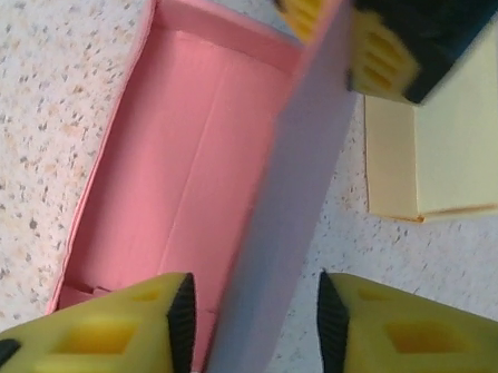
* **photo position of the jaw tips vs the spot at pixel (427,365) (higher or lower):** higher
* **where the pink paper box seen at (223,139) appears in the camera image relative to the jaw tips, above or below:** above
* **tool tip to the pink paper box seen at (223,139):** 154 millimetres
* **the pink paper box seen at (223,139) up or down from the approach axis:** down
